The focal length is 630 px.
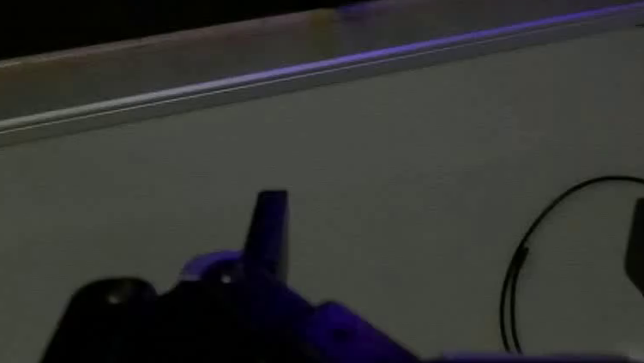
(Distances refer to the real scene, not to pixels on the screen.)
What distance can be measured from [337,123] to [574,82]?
20.8 cm

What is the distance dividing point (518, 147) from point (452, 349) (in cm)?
20.3

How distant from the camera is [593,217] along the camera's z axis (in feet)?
1.872

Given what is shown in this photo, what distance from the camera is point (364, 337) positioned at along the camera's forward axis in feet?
0.302

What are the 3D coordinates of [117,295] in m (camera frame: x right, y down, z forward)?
(-0.034, 0.019, 0.108)

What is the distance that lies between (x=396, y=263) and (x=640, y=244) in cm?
42.1

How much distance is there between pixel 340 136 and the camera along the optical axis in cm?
53.1

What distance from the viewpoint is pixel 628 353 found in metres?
0.613

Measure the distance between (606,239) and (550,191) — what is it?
0.076 meters

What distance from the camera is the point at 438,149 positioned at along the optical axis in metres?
0.540

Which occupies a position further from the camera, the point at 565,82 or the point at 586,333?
the point at 586,333

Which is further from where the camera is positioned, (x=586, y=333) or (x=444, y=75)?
(x=586, y=333)

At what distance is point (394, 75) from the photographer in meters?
0.518

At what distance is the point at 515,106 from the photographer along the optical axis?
533mm

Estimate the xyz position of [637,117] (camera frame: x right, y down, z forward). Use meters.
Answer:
(0.280, -0.056, 0.544)

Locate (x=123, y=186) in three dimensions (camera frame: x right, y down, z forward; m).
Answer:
(-0.164, 0.004, 0.530)

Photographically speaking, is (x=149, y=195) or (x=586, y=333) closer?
(x=149, y=195)

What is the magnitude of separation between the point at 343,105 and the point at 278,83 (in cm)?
5.7

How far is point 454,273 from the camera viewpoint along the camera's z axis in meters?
0.577

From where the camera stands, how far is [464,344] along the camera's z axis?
0.599 metres

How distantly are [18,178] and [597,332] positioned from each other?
0.538 meters
